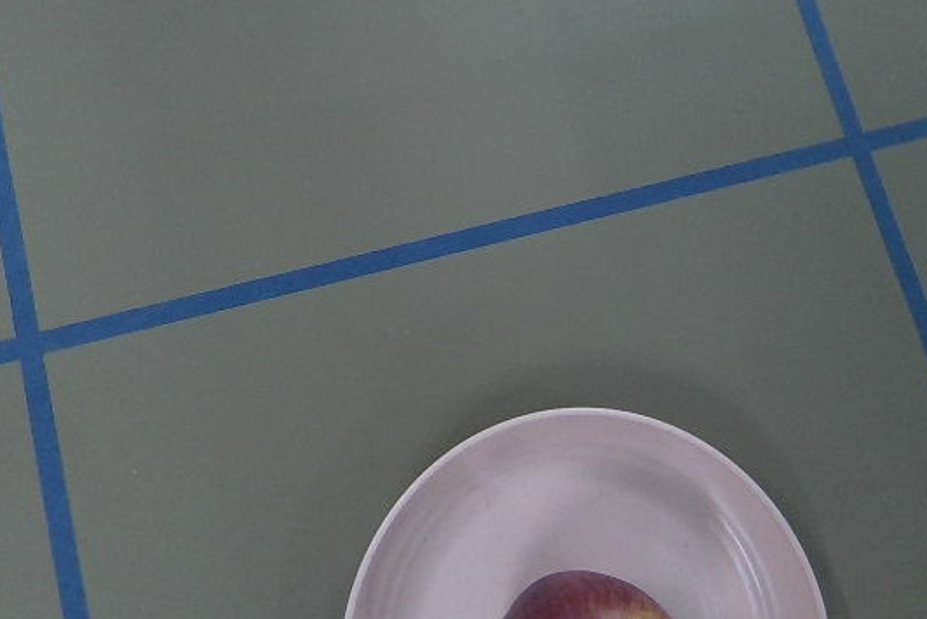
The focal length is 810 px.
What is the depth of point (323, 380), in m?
0.365
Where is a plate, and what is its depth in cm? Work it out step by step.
Pixel: (608, 492)
Endpoints: (373, 542), (797, 542)
Size in the image = 797 − 373 = 424 px
Physical size ≈ 17.9 cm
Distance from the camera = focal length × physical size / size in the image = 810 × 17.9 / 424 = 34.2 cm
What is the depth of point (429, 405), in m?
0.366
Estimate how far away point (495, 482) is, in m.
0.354
